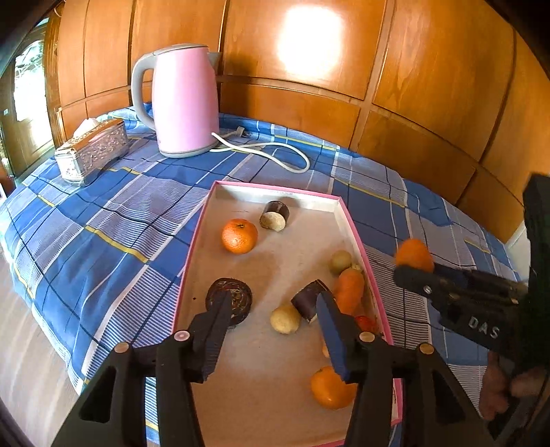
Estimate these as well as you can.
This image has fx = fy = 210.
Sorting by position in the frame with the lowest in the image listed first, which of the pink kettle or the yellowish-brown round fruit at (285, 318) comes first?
The yellowish-brown round fruit
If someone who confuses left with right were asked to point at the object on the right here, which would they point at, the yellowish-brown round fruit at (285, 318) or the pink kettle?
The pink kettle
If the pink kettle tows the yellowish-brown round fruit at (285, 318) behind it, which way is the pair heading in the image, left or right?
Left
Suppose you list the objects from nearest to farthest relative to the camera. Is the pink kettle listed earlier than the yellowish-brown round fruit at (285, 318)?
No
